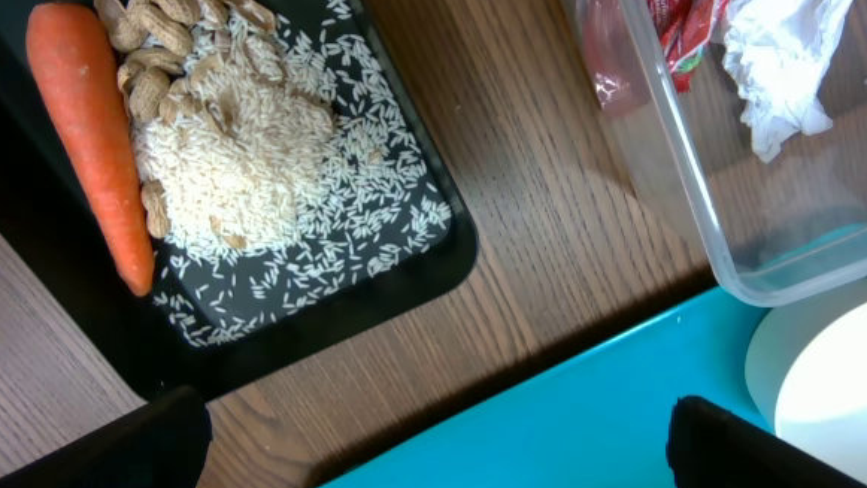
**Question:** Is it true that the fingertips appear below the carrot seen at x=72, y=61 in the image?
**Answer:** Yes

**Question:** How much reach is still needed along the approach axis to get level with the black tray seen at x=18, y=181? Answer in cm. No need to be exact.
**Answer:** 14

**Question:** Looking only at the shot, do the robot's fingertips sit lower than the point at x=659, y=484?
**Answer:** No

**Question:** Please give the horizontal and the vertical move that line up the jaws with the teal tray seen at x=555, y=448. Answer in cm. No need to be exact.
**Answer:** 7 right, then 18 down

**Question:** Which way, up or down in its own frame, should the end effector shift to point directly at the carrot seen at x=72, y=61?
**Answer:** up

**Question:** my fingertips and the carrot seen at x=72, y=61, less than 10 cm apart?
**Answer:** No

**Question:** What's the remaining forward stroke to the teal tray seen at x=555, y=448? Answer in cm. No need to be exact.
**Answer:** 15

